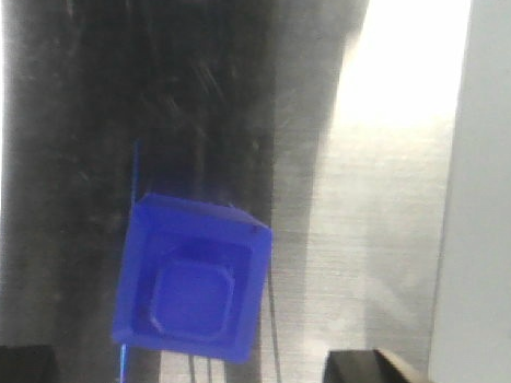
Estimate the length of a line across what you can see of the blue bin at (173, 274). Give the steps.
Actual span ~ 4.6 cm
Edges: (121, 266), (261, 290)
Apparent span = sqrt((261 - 121)**2 + (290 - 266)**2) = 142 px
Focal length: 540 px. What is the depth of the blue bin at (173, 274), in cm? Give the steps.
Depth = focal length * actual span / apparent span = 540 * 4.6 / 142 = 17.5 cm
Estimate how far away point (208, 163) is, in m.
0.234
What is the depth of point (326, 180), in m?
0.237
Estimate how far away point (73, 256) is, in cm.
23.5
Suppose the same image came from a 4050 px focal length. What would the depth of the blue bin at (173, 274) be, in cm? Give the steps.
Depth = focal length * actual span / apparent span = 4050 * 4.6 / 142 = 131.2 cm
